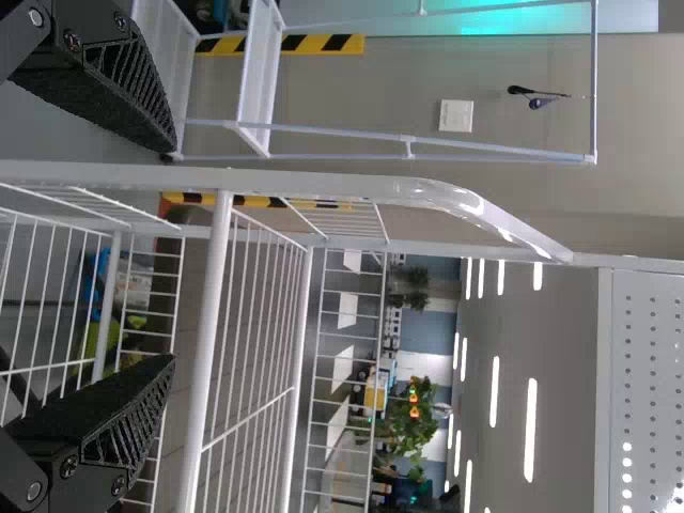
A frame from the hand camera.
**The point at (x=367, y=35) — depth, in feet? Round it.**
6 ft.

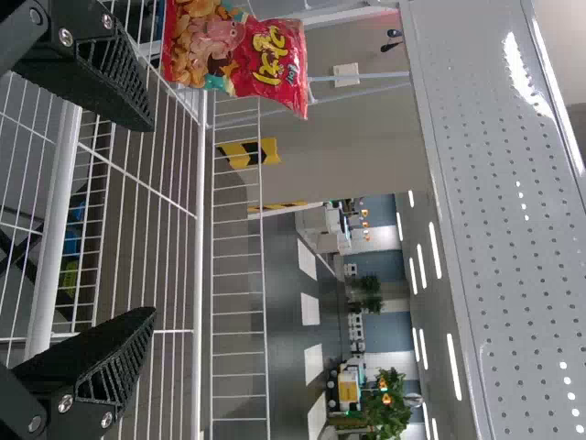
**The point at (x=43, y=342) — depth, in feet? Round it.**
1 ft.

